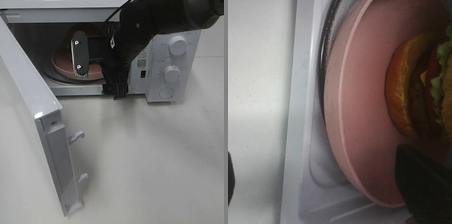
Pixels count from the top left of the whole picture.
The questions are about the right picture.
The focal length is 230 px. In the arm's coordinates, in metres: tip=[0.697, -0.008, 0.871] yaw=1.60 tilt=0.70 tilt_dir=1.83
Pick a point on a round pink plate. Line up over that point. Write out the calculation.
Round pink plate: pixel (362, 117)
Where the gripper would land: (235, 122)
Offset right in the picture ≈ 0.099 m
Offset up in the picture ≈ -0.002 m
Picture right, in the arm's axes = (cos(yaw), sin(yaw)) = (cos(1.60), sin(1.60)) = (-0.029, 1.000)
Picture up, in the arm's axes = (-sin(yaw), cos(yaw)) = (-1.000, -0.029)
Move = offset right × picture right + offset up × picture up = 0.099 × (-0.029, 1.000) + (-0.002) × (-1.000, -0.029) = (-0.001, 0.099) m
Goal = tip + move = (0.697, -0.008) + (-0.001, 0.099) = (0.696, 0.091) m
Distance to move = √((-0.001)² + 0.099²) = 0.099 m
Lined up to begin with (within 0.02 m)? 0.099 ≥ 0.02, so no
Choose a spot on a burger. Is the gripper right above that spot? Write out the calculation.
Burger: pixel (423, 89)
Where the gripper would land: (235, 122)
Offset right in the picture ≈ 0.124 m
Offset up in the picture ≈ 0.026 m
Picture right, in the arm's axes = (cos(yaw), sin(yaw)) = (cos(1.60), sin(1.60)) = (-0.029, 1.000)
Picture up, in the arm's axes = (-sin(yaw), cos(yaw)) = (-1.000, -0.029)
Move = offset right × picture right + offset up × picture up = 0.124 × (-0.029, 1.000) + 0.026 × (-1.000, -0.029) = (-0.030, 0.123) m
Goal = tip + move = (0.697, -0.008) + (-0.030, 0.123) = (0.667, 0.115) m
Distance to move = √((-0.030)² + 0.123²) = 0.127 m
Lined up (within 0.02 m)? 0.127 ≥ 0.02, so no
